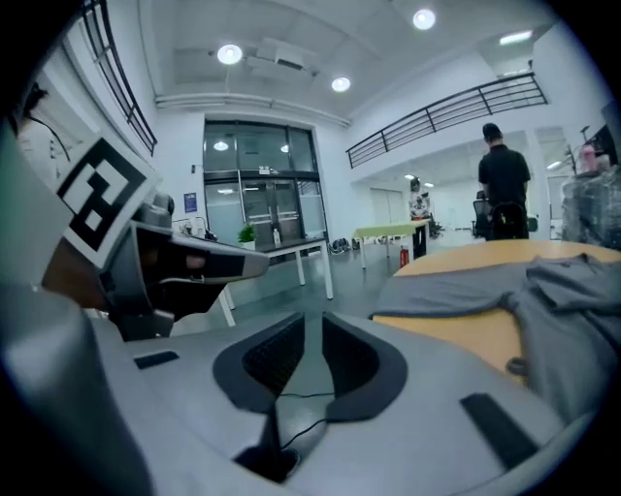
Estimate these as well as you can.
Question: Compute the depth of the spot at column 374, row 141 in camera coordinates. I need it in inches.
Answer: 158.7 inches

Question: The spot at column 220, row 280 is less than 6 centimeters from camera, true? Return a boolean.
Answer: false

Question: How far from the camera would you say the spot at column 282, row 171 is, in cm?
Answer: 414.3 centimeters

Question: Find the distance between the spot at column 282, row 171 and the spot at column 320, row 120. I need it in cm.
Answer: 260.5 centimeters

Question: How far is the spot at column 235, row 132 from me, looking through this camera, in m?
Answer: 3.423 meters

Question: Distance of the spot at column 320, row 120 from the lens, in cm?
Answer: 442.3 centimeters

